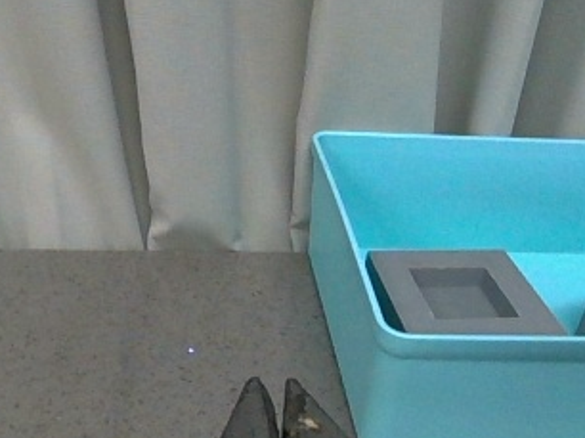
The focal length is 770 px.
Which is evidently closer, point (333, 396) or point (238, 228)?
point (333, 396)

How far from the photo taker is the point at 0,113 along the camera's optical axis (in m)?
0.545

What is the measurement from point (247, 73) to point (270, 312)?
17.6cm

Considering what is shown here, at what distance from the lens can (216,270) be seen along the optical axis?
0.601 metres

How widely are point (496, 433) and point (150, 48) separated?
31.9 cm

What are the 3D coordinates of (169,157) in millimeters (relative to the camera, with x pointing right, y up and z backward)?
(-90, 44, -552)

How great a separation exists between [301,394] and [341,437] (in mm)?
12

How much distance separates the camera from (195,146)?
0.555 m

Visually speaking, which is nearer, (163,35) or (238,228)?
(163,35)

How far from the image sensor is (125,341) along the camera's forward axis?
514 mm

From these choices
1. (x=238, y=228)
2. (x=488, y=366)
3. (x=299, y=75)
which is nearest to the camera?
(x=488, y=366)

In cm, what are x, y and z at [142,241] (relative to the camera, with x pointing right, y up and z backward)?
(-12.2, -1.9, -60.8)

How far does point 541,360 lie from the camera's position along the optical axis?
1.334 ft

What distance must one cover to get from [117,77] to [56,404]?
237 mm

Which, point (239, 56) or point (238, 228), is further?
point (238, 228)

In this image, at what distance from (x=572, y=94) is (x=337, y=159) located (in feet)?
0.624

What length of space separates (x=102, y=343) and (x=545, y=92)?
1.288ft

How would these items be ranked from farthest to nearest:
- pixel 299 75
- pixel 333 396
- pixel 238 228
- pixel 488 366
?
1. pixel 238 228
2. pixel 299 75
3. pixel 333 396
4. pixel 488 366

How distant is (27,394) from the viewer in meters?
0.458

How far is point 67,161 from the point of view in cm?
56.9

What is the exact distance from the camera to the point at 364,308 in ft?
1.403

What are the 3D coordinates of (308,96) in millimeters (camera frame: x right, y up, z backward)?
(10, 88, -568)

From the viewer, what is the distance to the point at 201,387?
0.484 meters
